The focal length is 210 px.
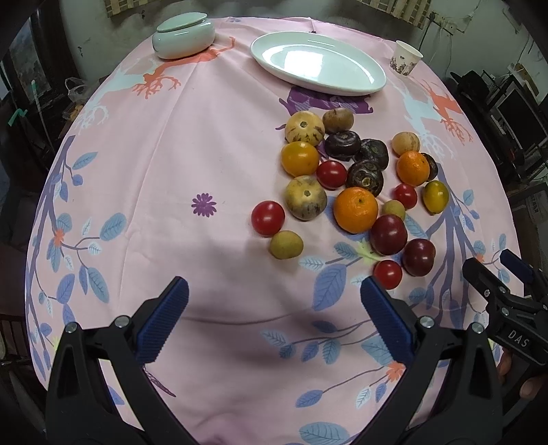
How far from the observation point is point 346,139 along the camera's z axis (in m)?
0.217

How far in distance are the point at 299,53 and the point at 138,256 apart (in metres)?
0.441

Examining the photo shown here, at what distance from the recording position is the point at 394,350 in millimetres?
64

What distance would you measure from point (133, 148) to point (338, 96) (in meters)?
0.313

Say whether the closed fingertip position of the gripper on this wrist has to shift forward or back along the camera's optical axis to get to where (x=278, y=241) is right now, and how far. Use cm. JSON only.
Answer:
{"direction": "forward", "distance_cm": 4.9}

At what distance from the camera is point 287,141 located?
0.243 m

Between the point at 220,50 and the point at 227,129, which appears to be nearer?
the point at 227,129

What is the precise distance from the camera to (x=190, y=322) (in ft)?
0.528

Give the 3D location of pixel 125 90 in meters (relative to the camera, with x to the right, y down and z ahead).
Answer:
(-0.271, -0.231, 0.258)

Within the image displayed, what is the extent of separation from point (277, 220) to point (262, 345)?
4.42 inches

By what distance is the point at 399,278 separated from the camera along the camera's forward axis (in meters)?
0.172

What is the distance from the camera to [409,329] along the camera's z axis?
6.0 centimetres

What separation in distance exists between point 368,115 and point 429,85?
0.331m

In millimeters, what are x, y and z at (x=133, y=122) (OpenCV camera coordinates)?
(-206, -139, 233)

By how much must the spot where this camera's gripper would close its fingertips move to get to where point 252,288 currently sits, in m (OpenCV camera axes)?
(-0.019, 0.028, 0.048)

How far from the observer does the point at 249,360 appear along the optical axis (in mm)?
153

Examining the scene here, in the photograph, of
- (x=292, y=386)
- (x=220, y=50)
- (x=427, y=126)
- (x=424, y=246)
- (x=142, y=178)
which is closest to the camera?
(x=292, y=386)

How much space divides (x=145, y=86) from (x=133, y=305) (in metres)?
0.346

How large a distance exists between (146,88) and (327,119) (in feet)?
1.004

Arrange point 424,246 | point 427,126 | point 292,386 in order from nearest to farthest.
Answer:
point 292,386 < point 424,246 < point 427,126

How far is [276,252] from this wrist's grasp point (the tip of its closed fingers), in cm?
5.1

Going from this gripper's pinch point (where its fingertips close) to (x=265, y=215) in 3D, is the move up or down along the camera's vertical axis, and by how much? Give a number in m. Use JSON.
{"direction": "up", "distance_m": 0.037}

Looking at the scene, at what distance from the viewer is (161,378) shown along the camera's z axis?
136 mm

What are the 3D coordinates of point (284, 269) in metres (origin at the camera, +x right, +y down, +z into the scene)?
(0.009, 0.047, 0.187)

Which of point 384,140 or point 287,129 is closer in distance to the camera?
point 287,129

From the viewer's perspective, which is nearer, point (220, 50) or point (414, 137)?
point (414, 137)

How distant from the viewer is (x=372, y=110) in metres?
0.285
